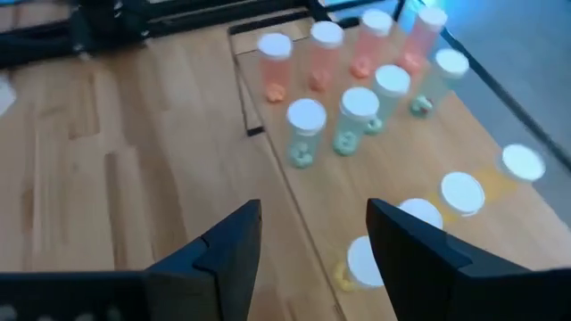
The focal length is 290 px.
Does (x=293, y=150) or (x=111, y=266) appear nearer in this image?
(x=293, y=150)

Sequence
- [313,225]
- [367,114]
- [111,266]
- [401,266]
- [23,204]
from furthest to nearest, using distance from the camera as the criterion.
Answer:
[23,204], [111,266], [313,225], [367,114], [401,266]

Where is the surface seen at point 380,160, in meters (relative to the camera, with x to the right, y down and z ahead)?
(0.079, 0.000, 0.254)

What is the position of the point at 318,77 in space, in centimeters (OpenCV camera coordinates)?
(2.7, -7.9, 27.3)

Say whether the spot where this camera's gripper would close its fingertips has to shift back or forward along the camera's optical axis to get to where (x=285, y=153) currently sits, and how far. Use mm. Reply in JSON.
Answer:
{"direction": "forward", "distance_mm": 143}

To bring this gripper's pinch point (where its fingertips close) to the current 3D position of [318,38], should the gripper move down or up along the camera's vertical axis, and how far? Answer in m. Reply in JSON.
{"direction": "up", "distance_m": 0.118}

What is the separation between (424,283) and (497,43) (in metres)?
2.31

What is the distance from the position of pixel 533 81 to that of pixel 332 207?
2064 millimetres

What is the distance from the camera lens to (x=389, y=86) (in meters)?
0.21

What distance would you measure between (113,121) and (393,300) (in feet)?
1.55

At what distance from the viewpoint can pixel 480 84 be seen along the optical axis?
5.367ft

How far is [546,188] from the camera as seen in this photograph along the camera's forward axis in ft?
4.38

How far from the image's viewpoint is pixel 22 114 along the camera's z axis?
1.429 feet

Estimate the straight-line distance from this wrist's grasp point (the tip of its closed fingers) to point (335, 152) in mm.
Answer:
150

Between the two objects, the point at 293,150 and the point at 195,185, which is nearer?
the point at 293,150

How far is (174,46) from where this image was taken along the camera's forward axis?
51.8cm

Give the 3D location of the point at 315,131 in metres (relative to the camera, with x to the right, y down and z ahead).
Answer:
(0.017, -0.020, 0.195)

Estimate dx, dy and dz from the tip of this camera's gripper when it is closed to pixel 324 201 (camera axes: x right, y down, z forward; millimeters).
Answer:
(17, 14, 124)

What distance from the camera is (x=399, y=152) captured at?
258 millimetres

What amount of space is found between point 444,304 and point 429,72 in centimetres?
22.7

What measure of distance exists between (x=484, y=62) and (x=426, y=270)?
211.0 centimetres

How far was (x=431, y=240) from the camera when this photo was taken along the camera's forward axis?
7.0cm

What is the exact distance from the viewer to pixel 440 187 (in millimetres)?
178

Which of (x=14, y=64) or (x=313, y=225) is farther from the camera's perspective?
(x=14, y=64)

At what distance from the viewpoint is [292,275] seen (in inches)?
13.50

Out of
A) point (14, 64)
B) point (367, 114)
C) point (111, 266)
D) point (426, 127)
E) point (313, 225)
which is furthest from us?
point (14, 64)

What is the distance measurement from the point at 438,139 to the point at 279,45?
167 mm
